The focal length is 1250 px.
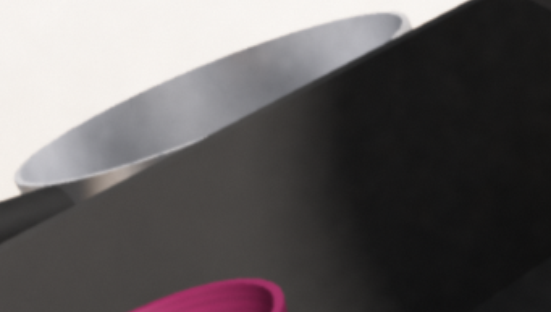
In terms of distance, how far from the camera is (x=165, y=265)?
1.495ft

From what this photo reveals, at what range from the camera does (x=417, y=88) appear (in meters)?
0.509

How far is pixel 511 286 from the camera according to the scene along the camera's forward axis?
532 mm

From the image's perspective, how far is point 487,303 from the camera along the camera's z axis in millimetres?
526
